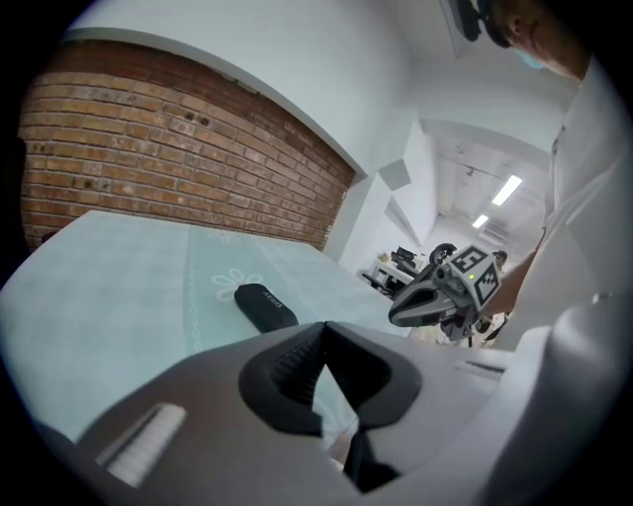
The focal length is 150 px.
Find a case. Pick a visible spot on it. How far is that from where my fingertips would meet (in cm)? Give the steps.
Where the fingertips would meet: pixel (328, 319), depth ≈ 11.0 cm
Case: pixel (265, 307), depth ≈ 25.3 cm
Ahead = object depth − fingertip depth = 25.3 − 11.0 = 14.3 cm
Right of the fingertips ≈ -10.4 cm
Down from the fingertips ≈ 5.1 cm
Total distance = √(ahead² + right² + down²) = √(14.3² + (-10.4)² + 5.1²) = 18.4 cm
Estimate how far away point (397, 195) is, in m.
1.508
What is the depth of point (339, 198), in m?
1.164
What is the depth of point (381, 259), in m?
1.758
